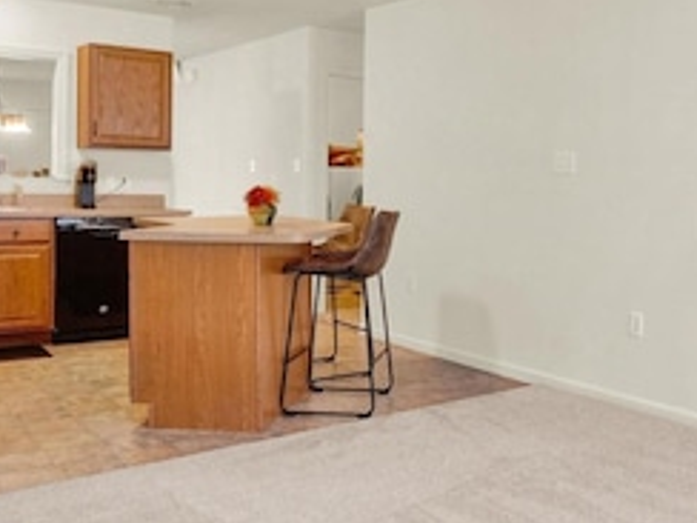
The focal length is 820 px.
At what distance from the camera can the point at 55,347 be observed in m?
6.15

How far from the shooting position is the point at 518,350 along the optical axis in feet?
15.9

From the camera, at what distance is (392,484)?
3.23 meters

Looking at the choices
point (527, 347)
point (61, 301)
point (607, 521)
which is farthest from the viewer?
point (61, 301)

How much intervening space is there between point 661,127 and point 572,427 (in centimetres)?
152

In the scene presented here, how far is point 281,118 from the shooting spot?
24.5 feet

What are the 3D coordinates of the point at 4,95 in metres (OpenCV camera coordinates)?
(-2.97, -1.53, 8.19)

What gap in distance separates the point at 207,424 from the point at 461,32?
9.09 ft

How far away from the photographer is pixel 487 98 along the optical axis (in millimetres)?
4972

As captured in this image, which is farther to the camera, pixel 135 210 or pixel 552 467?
pixel 135 210

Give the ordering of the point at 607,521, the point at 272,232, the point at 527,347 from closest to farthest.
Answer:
the point at 607,521
the point at 272,232
the point at 527,347

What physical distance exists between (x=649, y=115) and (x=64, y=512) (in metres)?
2.97

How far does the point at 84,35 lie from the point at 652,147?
172 inches

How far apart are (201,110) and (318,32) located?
7.38 ft

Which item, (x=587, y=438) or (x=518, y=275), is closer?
(x=587, y=438)

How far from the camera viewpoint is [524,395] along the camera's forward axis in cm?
442

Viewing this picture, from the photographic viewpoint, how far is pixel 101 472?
11.7ft

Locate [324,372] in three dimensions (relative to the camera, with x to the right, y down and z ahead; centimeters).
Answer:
(-10, 64, 513)

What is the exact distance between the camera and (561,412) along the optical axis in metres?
4.07

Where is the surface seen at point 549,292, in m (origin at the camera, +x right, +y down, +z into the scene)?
(1.15, 0.18, 4.58)

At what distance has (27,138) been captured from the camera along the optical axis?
8.42 m

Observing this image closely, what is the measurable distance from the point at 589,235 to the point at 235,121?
4.70 meters

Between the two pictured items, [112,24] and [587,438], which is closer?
[587,438]
